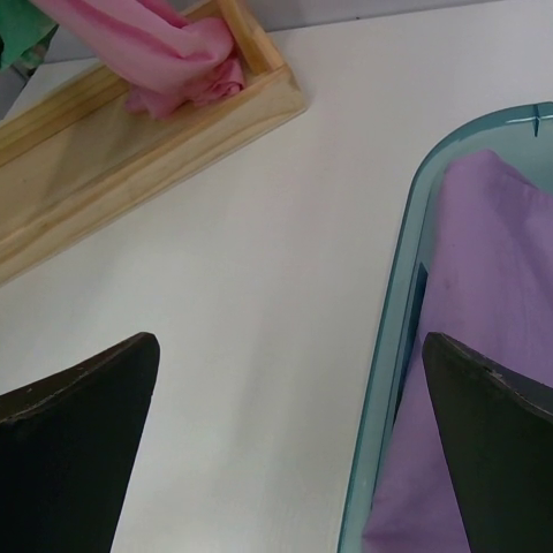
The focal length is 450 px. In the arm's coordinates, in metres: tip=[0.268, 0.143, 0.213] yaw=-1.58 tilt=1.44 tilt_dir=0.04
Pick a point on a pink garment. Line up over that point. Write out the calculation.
Pink garment: at (176, 60)
Spot straight below the gripper: (361, 426)
Offset right in the picture ≈ -0.144 m
Offset up in the picture ≈ 0.342 m
Picture right, in the arm's axes = (cos(yaw), sin(yaw)) = (cos(-1.58), sin(-1.58)) = (-0.009, -1.000)
Picture up, in the arm's axes = (-sin(yaw), cos(yaw)) = (1.000, -0.009)
Move = offset right × picture right + offset up × picture up = -0.144 × (-0.009, -1.000) + 0.342 × (1.000, -0.009) = (0.343, 0.141) m
Target = tip + move = (0.268, 0.143) + (0.343, 0.141) = (0.611, 0.284) m
Distance to move = √(0.343² + 0.141²) = 0.371 m
Lined up already (within 0.02 m)? 0.371 ≥ 0.02, so no
